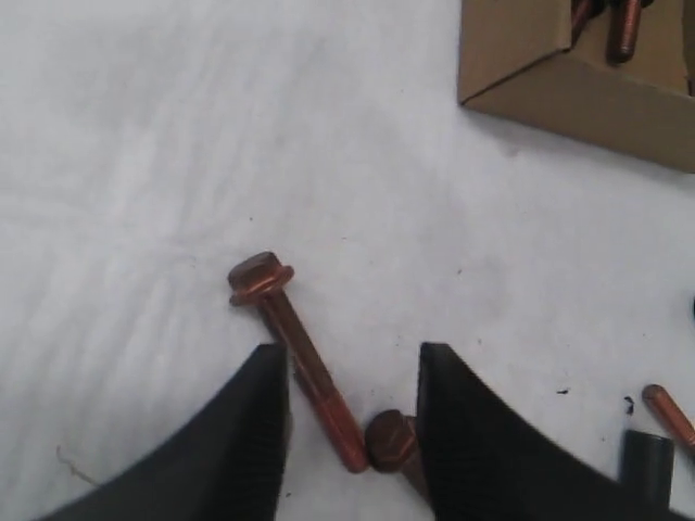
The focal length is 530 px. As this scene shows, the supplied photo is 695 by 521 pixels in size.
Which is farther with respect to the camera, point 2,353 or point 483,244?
point 483,244

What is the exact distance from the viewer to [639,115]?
0.671ft

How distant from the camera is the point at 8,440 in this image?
0.423 ft

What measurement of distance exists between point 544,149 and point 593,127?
0.78 inches

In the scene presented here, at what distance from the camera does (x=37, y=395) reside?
13.3 cm

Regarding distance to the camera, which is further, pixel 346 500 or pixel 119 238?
pixel 346 500

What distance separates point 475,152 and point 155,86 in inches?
4.63

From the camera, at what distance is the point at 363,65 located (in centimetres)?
18.9

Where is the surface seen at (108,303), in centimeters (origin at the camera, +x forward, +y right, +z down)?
(14.2, -6.3, 1.7)

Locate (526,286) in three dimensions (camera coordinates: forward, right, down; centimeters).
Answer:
(21.2, 7.0, 1.9)

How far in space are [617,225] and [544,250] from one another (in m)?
0.05

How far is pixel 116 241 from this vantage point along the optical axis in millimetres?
145

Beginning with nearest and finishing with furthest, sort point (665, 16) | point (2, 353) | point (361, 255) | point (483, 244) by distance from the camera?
point (2, 353)
point (361, 255)
point (483, 244)
point (665, 16)

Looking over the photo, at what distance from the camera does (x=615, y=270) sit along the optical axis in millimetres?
237

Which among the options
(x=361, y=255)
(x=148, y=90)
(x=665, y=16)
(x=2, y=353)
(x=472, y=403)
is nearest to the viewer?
(x=472, y=403)

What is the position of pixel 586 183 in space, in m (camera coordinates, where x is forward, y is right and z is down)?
(0.235, 0.104, -0.023)

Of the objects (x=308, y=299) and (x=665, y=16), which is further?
(x=665, y=16)

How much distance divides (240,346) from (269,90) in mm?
80

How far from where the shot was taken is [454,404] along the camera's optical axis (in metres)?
0.09

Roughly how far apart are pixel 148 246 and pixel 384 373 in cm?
8.5

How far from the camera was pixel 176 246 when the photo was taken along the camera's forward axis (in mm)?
152

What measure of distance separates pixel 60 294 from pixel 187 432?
0.250 feet

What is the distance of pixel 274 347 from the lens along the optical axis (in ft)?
0.37
